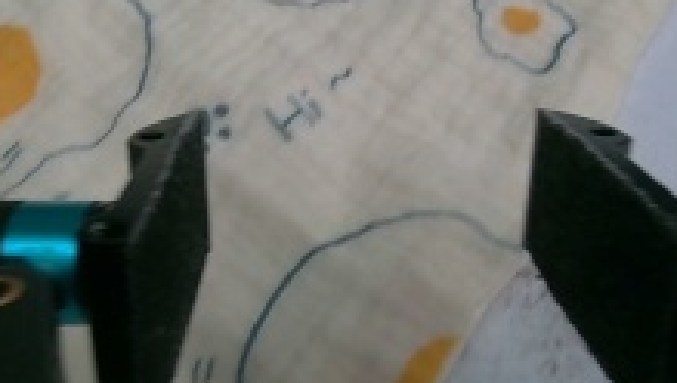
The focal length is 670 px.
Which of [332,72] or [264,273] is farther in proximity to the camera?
[332,72]

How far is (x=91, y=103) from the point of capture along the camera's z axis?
160 millimetres

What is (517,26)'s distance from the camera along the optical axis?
0.180 metres

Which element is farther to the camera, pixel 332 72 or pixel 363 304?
pixel 332 72

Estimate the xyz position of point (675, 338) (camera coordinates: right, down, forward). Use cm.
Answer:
(3.5, 1.5, 7.3)

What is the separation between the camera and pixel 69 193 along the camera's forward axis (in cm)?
14.2

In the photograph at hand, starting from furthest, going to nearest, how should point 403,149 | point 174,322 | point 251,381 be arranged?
point 403,149 → point 251,381 → point 174,322

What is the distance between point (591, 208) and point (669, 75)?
10.6cm

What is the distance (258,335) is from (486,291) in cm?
4.7

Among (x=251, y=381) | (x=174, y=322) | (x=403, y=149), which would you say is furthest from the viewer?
(x=403, y=149)

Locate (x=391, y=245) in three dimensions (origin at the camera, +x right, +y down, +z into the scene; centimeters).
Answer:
(1.1, 1.1, 14.4)

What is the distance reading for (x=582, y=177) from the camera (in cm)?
8.8

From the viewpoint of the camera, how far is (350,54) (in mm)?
172

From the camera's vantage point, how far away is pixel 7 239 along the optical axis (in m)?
0.072

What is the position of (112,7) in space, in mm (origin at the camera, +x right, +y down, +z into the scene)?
(-62, -50, 177)

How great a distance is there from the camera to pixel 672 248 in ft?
0.233

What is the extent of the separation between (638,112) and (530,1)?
0.043 m

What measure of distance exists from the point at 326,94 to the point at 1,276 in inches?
4.29

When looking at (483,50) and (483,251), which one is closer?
(483,251)

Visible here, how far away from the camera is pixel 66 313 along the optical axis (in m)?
0.072

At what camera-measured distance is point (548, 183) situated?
9.7 cm

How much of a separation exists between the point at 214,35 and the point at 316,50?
1.07 inches
